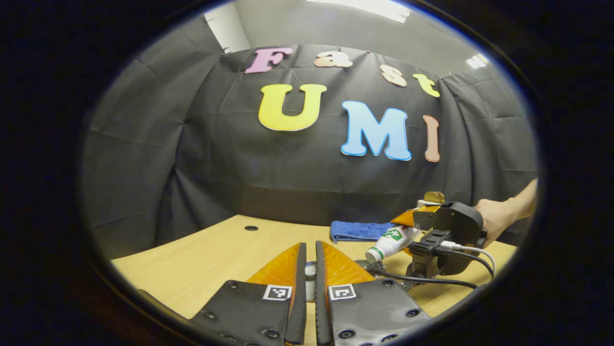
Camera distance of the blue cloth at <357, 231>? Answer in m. About 0.549 m
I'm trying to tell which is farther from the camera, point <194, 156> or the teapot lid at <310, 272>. Point <194, 156>
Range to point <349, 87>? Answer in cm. About 70.5 cm
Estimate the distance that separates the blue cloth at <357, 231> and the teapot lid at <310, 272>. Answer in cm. About 53.8 cm
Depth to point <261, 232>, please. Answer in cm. About 54.5 cm
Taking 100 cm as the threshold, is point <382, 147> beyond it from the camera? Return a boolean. False
